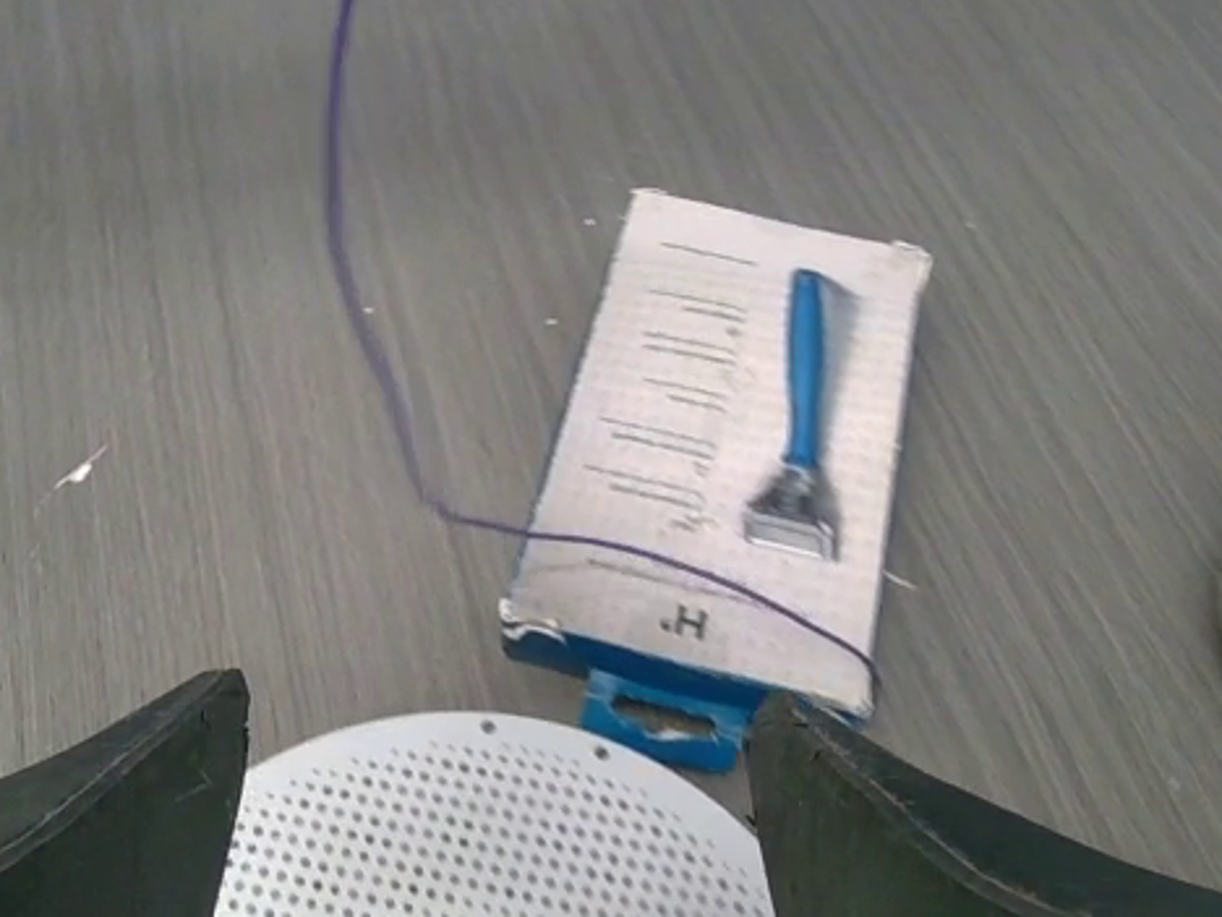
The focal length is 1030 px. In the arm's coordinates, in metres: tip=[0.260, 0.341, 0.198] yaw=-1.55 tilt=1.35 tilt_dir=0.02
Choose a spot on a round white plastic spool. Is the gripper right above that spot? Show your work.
Round white plastic spool: pixel (510, 871)
Going straight down, the gripper lands at: (486, 871)
Offset right in the image ≈ 0.006 m
Offset up in the image ≈ 0.001 m
Image right, in the arm's axes = (cos(yaw), sin(yaw)) = (cos(-1.55), sin(-1.55)) = (0.021, -1.000)
Image up, in the arm's axes = (-sin(yaw), cos(yaw)) = (1.000, 0.021)
Move = offset right * image right + offset up * image up = 0.006 * (0.021, -1.000) + 0.001 * (1.000, 0.021) = (0.001, -0.006) m
New position = tip + move = (0.260, 0.341) + (0.001, -0.006) = (0.261, 0.335) m
Length of the move = sqrt(0.001^2 + (-0.006)^2) = 0.006 m
Lined up (within 0.02 m)? 0.006 < 0.02, so yes
